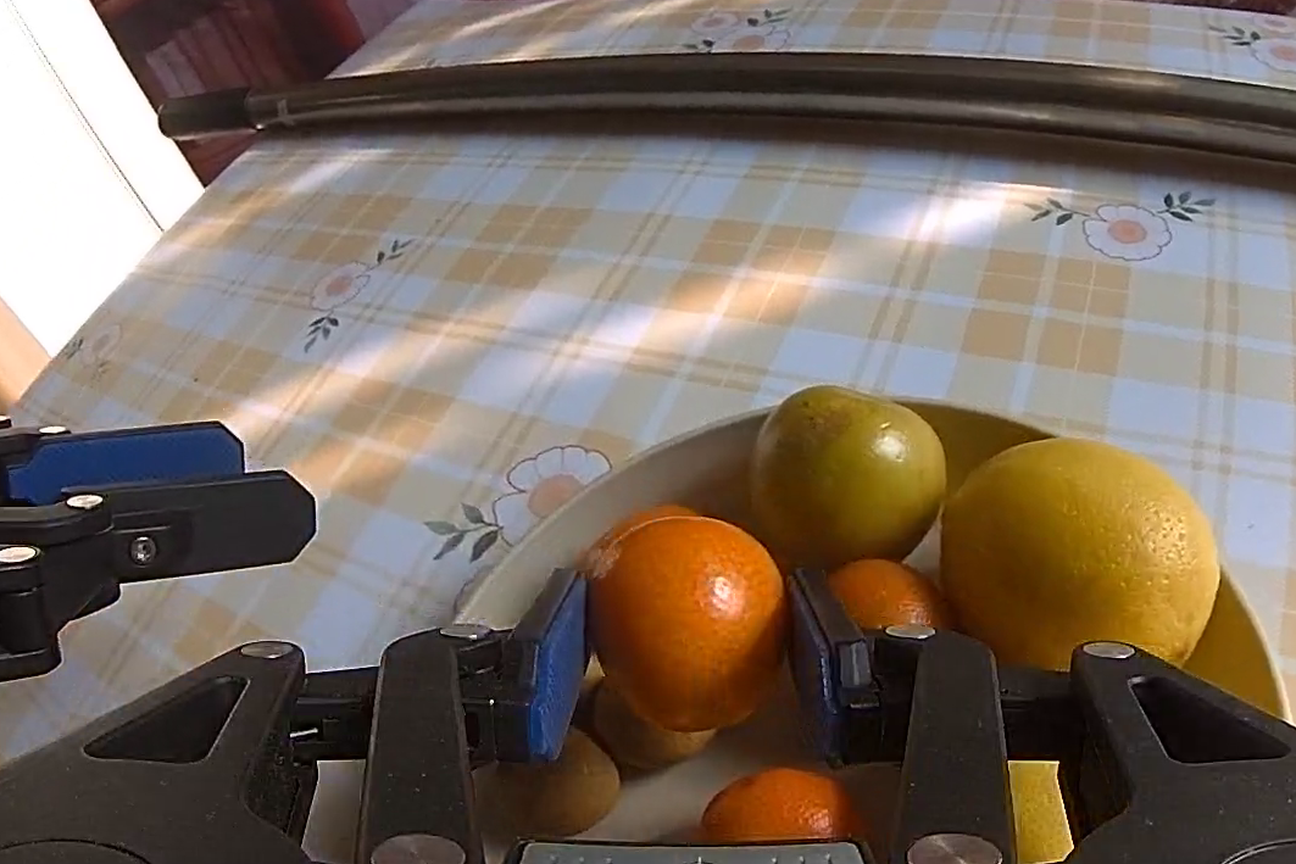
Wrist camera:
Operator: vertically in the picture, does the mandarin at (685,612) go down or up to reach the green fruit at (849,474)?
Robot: Up.
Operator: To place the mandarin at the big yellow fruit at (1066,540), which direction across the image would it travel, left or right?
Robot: Right.
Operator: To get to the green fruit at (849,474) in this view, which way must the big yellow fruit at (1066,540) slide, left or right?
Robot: Left.
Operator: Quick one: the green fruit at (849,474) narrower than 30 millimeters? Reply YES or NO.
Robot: NO.
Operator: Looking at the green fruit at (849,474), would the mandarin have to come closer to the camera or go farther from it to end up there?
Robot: Farther.
